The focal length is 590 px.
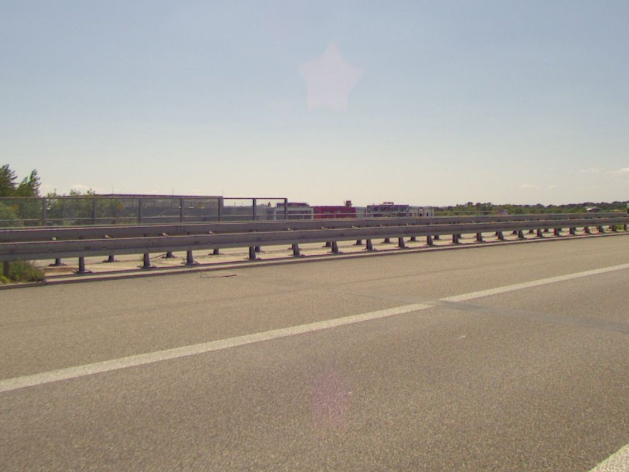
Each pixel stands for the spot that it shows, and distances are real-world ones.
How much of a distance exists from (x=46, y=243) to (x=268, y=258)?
4.71 m

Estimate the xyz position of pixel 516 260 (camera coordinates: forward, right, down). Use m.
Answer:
(13.96, 4.64, 0.52)

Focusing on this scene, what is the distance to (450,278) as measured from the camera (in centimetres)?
1071

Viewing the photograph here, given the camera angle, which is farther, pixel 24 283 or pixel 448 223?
pixel 448 223

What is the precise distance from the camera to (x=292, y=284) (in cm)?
994

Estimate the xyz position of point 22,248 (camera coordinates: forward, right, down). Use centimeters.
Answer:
(1011, -510, 21)

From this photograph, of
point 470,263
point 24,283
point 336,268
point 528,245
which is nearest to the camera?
point 24,283

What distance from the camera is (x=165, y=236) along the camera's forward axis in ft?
47.3

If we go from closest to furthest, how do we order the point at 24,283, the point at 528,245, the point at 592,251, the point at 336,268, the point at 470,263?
1. the point at 24,283
2. the point at 336,268
3. the point at 470,263
4. the point at 592,251
5. the point at 528,245

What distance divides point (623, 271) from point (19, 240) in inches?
444

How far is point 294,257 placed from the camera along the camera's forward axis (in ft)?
44.2

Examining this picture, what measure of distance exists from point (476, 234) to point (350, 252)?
30.7 ft

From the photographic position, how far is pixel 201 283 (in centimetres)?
1001

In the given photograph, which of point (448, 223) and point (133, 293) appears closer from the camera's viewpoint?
point (133, 293)

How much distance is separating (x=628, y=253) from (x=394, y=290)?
935 cm

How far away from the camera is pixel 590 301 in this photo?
8603 millimetres

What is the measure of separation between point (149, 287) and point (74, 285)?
1.32 m

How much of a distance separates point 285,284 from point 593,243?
12918mm

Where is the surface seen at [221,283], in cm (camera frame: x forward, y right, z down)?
(1008, -159, 77)

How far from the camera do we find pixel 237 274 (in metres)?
11.2

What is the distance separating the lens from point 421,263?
13.0 m

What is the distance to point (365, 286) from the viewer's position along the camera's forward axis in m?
9.72

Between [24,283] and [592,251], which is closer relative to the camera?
[24,283]
